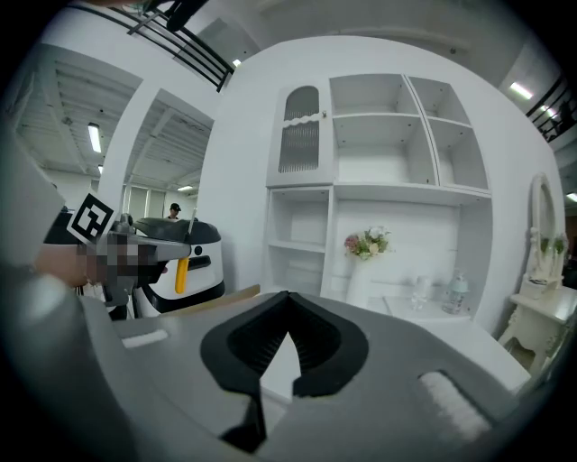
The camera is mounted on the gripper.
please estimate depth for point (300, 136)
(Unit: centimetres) about 53.2 centimetres
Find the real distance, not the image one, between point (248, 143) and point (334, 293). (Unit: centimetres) about 125.4 centimetres
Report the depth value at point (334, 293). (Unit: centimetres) about 64.3 centimetres
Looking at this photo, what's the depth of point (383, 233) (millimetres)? about 404 millimetres
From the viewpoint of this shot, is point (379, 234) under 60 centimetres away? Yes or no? yes
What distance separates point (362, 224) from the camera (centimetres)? about 65.5 centimetres
